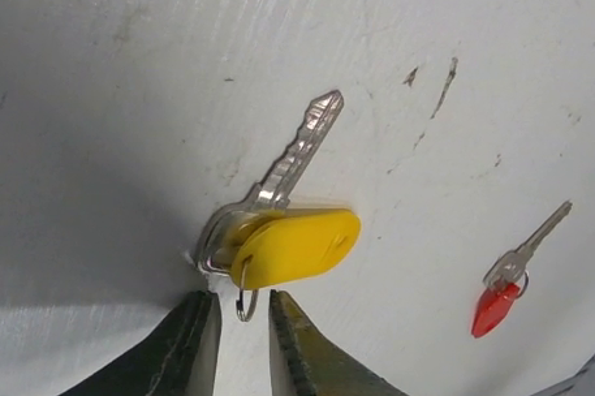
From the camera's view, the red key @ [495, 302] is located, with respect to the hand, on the right.
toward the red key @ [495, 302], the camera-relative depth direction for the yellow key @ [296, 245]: farther
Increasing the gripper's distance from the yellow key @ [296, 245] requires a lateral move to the left.
